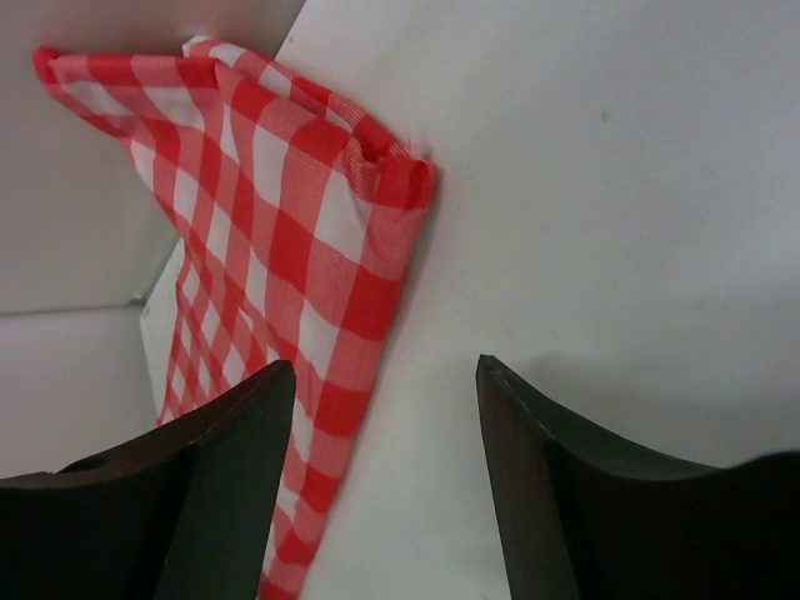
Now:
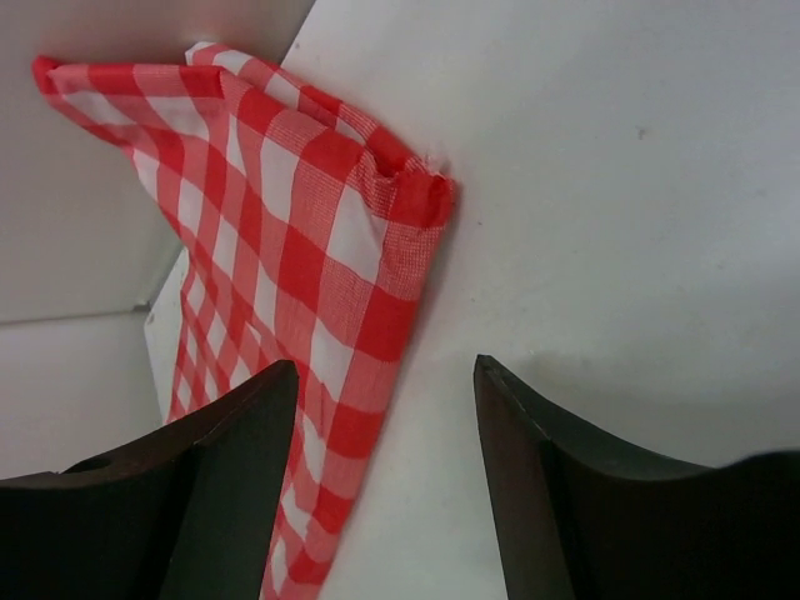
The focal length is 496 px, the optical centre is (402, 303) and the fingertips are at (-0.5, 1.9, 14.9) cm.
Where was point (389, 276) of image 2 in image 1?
[373, 256]
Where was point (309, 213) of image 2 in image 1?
[298, 197]
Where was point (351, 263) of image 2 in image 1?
[338, 244]
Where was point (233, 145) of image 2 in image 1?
[227, 134]
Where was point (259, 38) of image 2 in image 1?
[254, 31]
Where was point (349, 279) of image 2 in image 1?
[335, 260]
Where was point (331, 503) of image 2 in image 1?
[319, 482]
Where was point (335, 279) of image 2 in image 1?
[322, 260]
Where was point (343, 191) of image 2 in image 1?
[330, 176]
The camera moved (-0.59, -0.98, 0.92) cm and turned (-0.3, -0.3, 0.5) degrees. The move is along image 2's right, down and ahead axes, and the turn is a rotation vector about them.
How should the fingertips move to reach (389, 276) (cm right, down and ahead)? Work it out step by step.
Same point in image 1: (373, 256)
Lens distortion: small
Without the rotation = (373, 256) rotated by (0.3, 0.3, -0.5) degrees = (375, 254)
Shift in y = 254 - 276 = -22 px
Pixels from centre = 254 - 303 = -49 px
Depth = (focal length * move down - pixels from centre * move ahead) / shift = (496 * (-0.98) - (-49) * 0.92) / (-22) = (-486.08 - (-45.08)) / (-22) = -441 / (-22) = 20.0 cm
Right of the camera = (x - centre x) * depth / focal length = (389 - 402) * 20.0 / 496 = -0.5 cm
Down from the camera = (y - centre y) * depth / focal length = (276 - 303) * 20.0 / 496 = -1.1 cm
From the fingertips = (right, down, depth) - fingertips = (-0.5, -1.1, 20.0) - (-0.5, 1.9, 14.9) = (0.0, -3.0, 5.1) cm
If I closed now, would that point be between the fingertips? no
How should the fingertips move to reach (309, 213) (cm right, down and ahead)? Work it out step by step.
Same point in image 1: (298, 197)
Lens distortion: small
Without the rotation = (298, 197) rotated by (0.3, 0.3, -0.5) degrees = (300, 195)
Shift in y = 195 - 213 = -18 px
Pixels from centre = 195 - 303 = -108 px
Depth = (focal length * move down - pixels from centre * move ahead) / shift = (496 * (-0.98) - (-108) * 0.92) / (-18) = (-486.08 - (-99.36)) / (-18) = -386.72 / (-18) = 21.5 cm
Right of the camera = (x - centre x) * depth / focal length = (309 - 402) * 21.5 / 496 = -4.0 cm
Down from the camera = (y - centre y) * depth / focal length = (213 - 303) * 21.5 / 496 = -3.9 cm
From the fingertips = (right, down, depth) - fingertips = (-4.0, -3.9, 21.5) - (-0.5, 1.9, 14.9) = (-3.5, -5.8, 6.6) cm
If I closed now, would that point be between the fingertips? no
